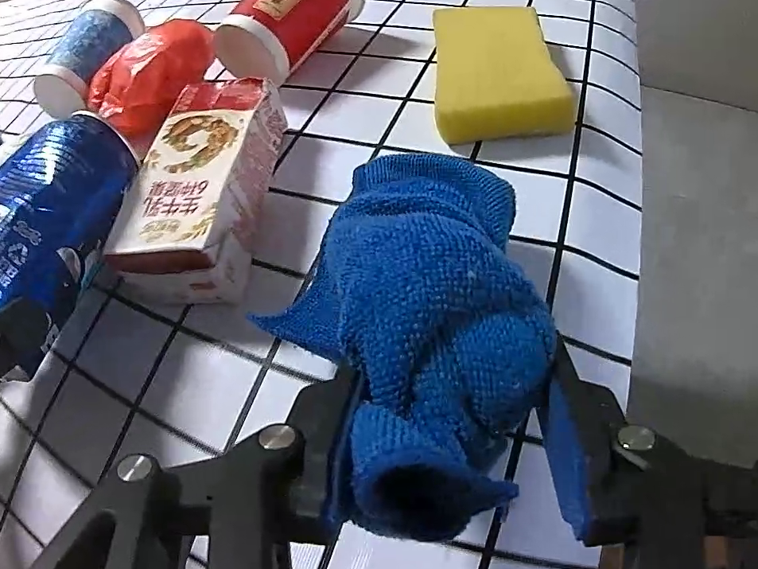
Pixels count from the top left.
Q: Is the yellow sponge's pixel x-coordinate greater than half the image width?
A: yes
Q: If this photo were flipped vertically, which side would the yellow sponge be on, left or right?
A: right
